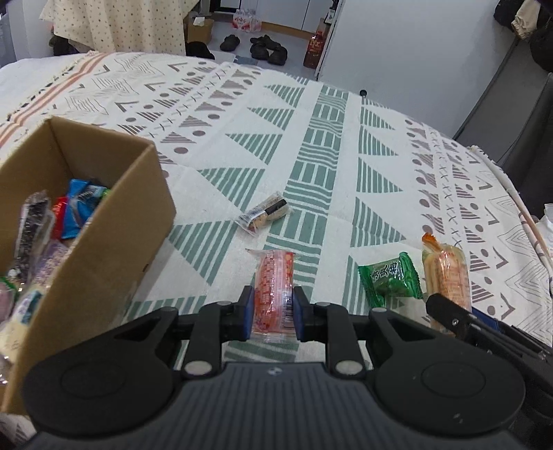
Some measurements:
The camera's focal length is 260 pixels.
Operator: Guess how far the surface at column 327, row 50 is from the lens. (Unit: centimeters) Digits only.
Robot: 117.7
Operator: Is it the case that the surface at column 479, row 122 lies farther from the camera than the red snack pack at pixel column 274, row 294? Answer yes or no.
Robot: yes
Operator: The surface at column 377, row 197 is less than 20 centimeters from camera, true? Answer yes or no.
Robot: no
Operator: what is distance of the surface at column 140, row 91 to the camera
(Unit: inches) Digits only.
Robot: 14.6
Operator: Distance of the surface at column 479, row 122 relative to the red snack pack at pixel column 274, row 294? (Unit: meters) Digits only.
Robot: 1.587
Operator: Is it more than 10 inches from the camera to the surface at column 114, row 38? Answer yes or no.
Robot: yes
